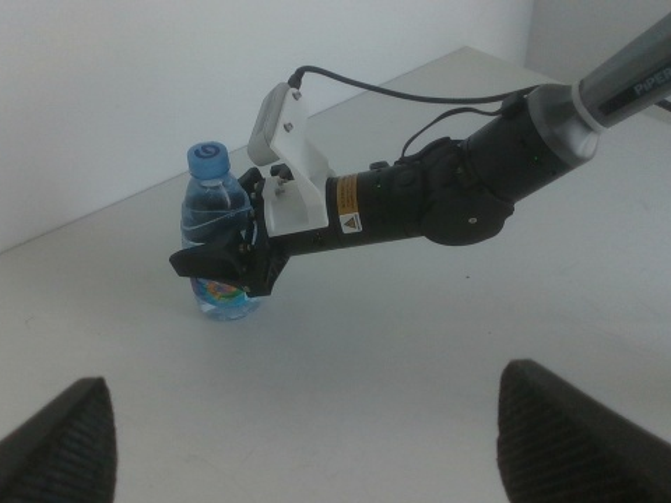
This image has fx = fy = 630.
1. What is the depth value of the surface at (471, 404)? Answer in a sentence.
The camera sees the surface at (471, 404) at a depth of 497 millimetres.
2. What is the Euclidean distance between the surface at (359, 182) and the surface at (652, 204)? Answer in a sentence.
The distance of the surface at (359, 182) from the surface at (652, 204) is about 360 millimetres.
3. Depth estimate for the surface at (474, 470), please. Answer in a sentence.
The distance from the camera to the surface at (474, 470) is 455 millimetres.
4. The surface at (652, 204) and the surface at (287, 428): which one is nearer to the camera? Answer in a sentence.
In the depth comparison of the surface at (652, 204) and the surface at (287, 428), the closer one is the surface at (287, 428).
